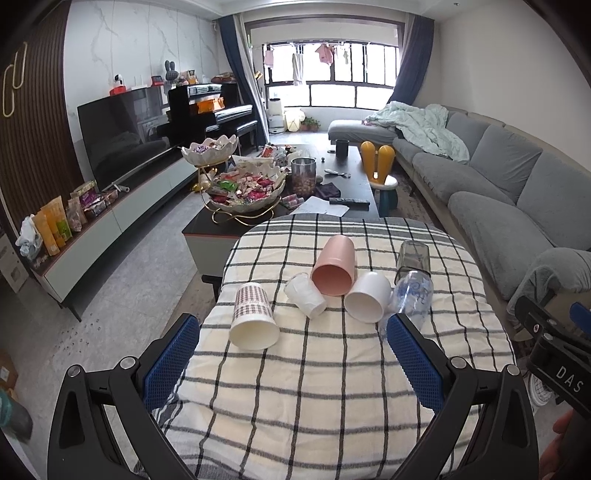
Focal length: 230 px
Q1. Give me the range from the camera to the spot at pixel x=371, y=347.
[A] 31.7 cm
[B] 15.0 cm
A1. [A]

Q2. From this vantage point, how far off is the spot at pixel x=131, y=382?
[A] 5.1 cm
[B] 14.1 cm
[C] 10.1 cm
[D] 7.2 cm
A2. [A]

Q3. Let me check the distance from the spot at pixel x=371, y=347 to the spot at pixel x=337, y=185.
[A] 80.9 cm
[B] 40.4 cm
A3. [A]

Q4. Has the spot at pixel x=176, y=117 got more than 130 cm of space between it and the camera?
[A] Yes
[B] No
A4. [A]

